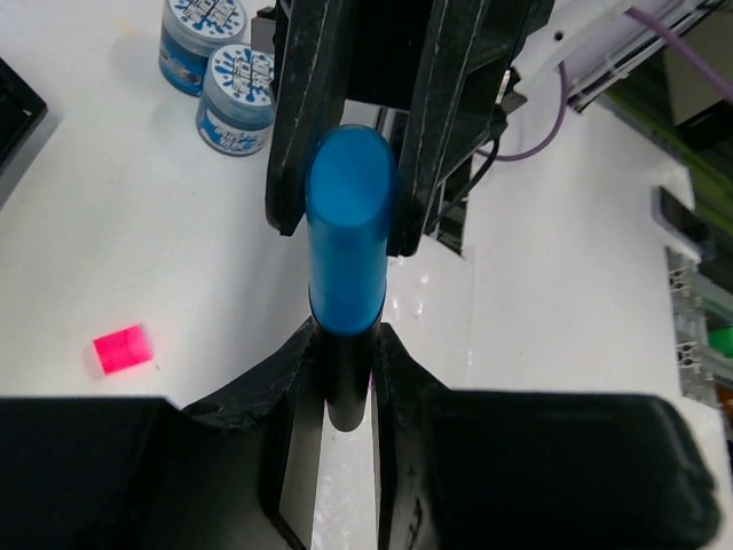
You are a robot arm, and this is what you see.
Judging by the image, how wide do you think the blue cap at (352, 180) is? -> 0.015 m
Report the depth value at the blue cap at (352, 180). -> 0.083 m
